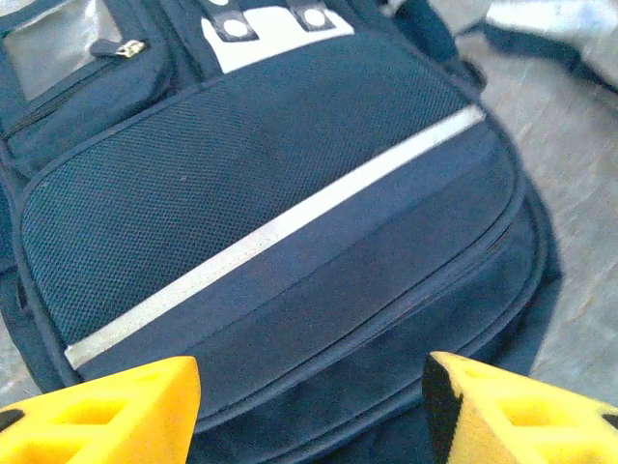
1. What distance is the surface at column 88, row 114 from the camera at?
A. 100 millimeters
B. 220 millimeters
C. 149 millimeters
B
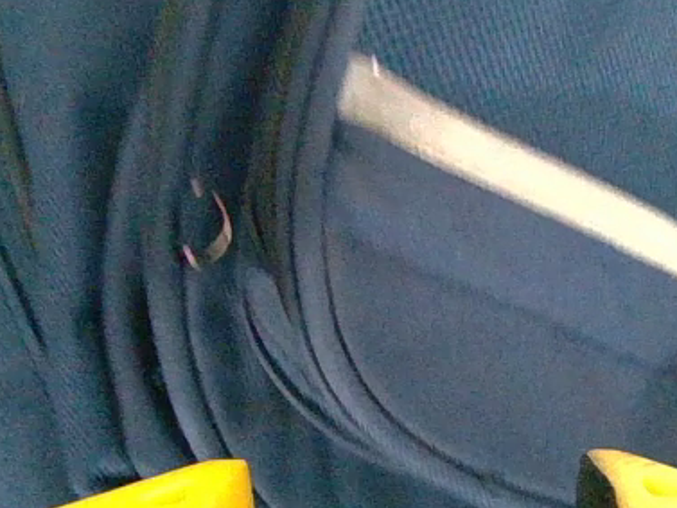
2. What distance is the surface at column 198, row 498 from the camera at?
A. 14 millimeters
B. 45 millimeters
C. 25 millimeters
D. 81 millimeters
D
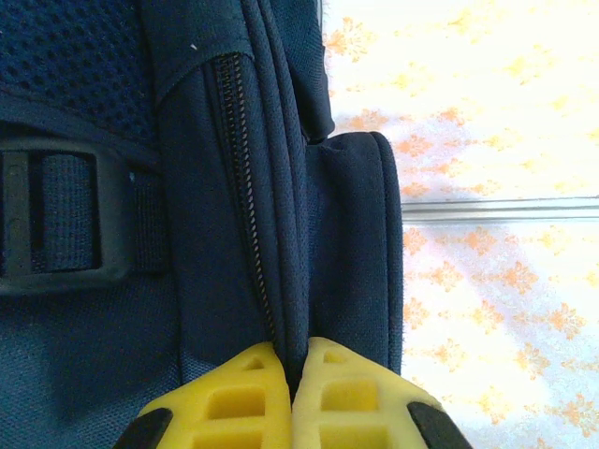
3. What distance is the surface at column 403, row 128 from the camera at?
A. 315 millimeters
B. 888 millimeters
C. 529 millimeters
C
